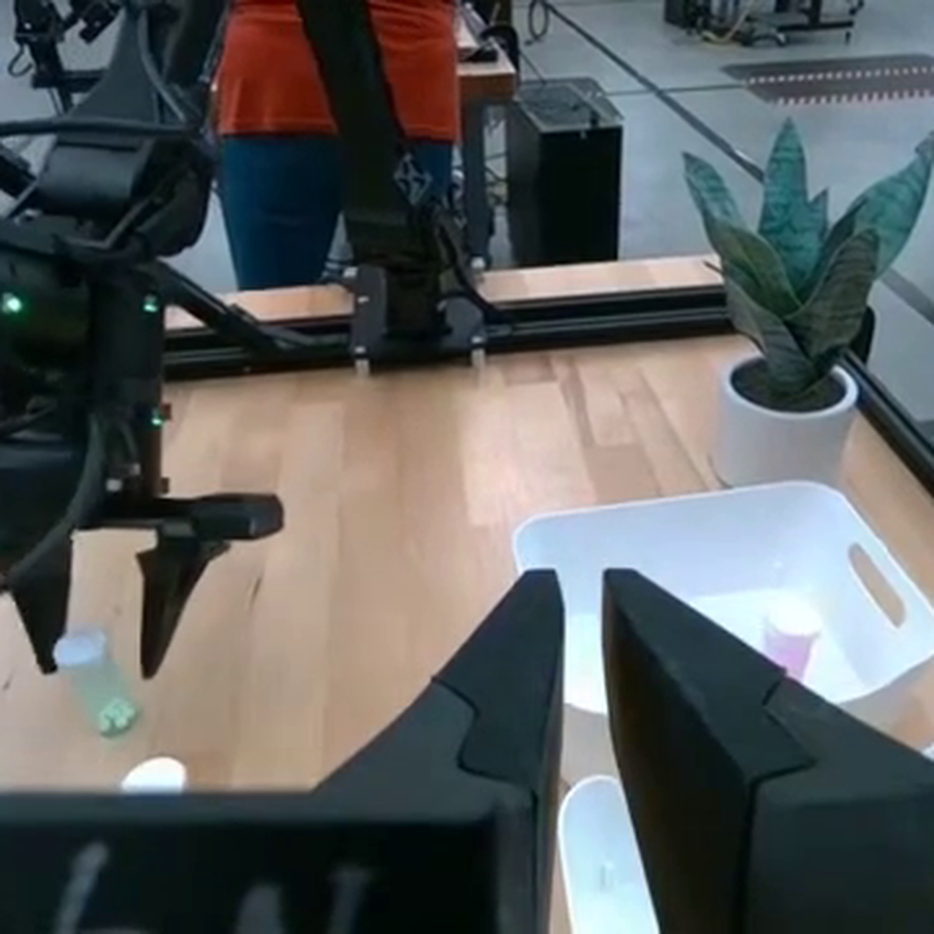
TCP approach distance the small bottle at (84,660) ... 27 cm.
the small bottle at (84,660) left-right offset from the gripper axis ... 23 cm left.
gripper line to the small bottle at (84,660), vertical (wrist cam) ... 19 cm down.
